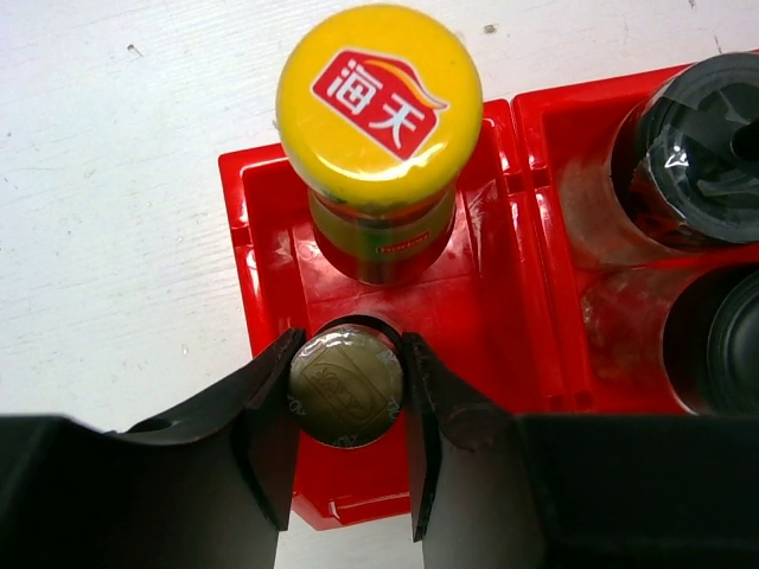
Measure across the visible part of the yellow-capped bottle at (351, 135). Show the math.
True size ~ 3.0 cm
Opposite edges: (276, 114), (461, 166)
Size in the image = sqrt((461 - 276)**2 + (166 - 114)**2) = 192 px
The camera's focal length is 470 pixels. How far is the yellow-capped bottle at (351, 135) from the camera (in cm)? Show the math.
Distance = focal length * true size / size in the image = 470 * 3.0 / 192 = 7.3 cm
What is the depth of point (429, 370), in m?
0.106
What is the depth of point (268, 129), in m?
0.264
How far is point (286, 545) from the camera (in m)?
0.261
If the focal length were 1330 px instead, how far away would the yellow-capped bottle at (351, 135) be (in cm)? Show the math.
Distance = focal length * true size / size in the image = 1330 * 3.0 / 192 = 20.8 cm
